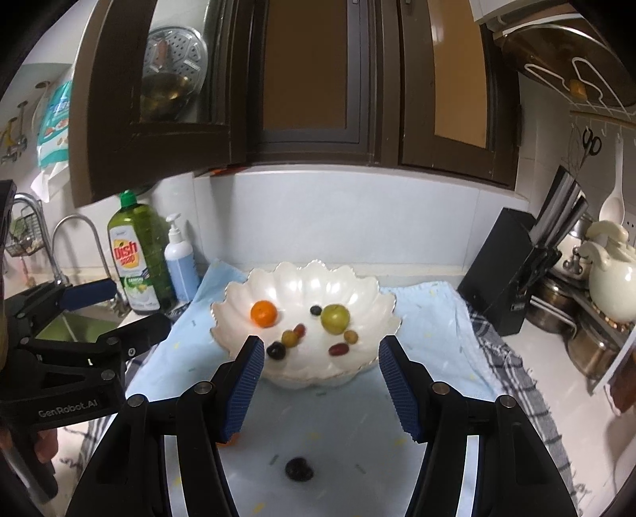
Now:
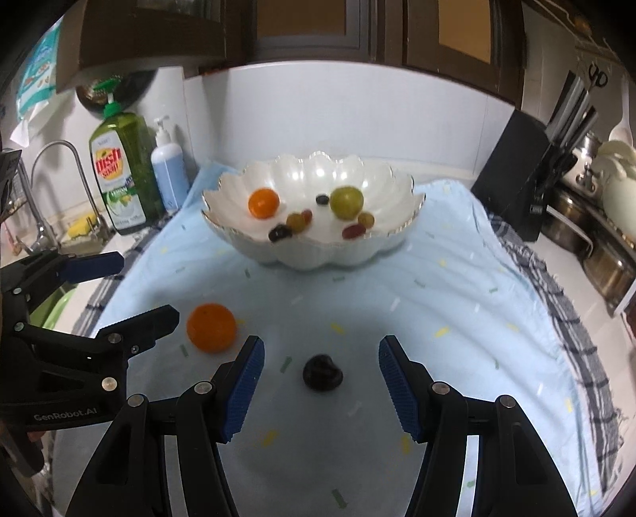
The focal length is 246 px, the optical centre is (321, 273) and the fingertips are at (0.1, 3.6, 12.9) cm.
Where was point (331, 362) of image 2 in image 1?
[306, 464]
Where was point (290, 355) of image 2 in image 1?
[277, 454]
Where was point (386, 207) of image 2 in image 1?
[370, 325]
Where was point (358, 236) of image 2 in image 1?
[342, 354]
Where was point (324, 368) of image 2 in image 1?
[301, 467]
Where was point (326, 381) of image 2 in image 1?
[302, 475]
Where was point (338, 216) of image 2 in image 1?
[328, 331]
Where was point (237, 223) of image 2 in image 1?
[240, 333]
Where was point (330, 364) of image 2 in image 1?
[305, 465]
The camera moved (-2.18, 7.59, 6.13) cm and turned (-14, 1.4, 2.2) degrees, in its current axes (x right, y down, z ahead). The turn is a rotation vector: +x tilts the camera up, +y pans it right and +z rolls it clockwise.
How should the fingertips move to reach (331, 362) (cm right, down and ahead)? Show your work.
Same point in image 1: (306, 464)
Lens distortion: too large to triangulate
Depth by eye ~ 17.4 cm
Right of the camera ~ 0.8 cm
Down from the camera ~ 6.6 cm
From the fingertips = (right, down, depth) - fingertips = (0.8, 6.6, 17.4) - (0.1, 3.6, 12.9) = (0.7, 3.0, 4.5) cm
Between the fingers? no
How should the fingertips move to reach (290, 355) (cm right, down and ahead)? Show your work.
Same point in image 1: (277, 454)
Lens distortion: too large to triangulate
Depth by eye ~ 19.5 cm
Right of the camera ~ -2.6 cm
Down from the camera ~ 6.8 cm
From the fingertips = (right, down, depth) - fingertips = (-2.6, 6.8, 19.5) - (0.1, 3.6, 12.9) = (-2.7, 3.2, 6.6) cm
Between the fingers? no
